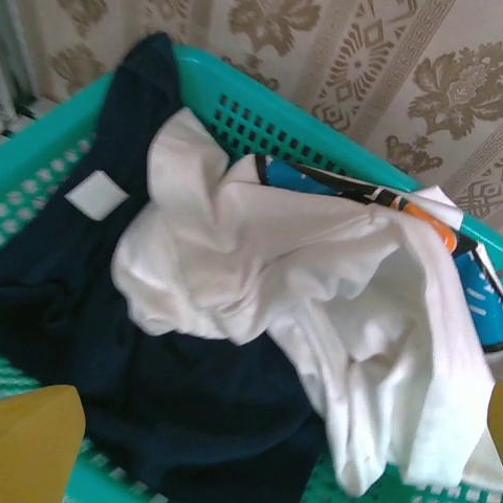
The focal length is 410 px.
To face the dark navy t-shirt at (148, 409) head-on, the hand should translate 7 centimeters left and 9 centimeters down.
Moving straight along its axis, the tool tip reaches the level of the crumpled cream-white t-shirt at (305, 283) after 11 centimeters.
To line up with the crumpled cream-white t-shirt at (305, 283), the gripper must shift right.
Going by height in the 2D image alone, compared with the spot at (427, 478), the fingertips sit higher.
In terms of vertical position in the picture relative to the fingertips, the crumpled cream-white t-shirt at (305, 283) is further up.
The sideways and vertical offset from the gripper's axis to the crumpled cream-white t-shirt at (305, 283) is 1 centimeter right and 3 centimeters down.
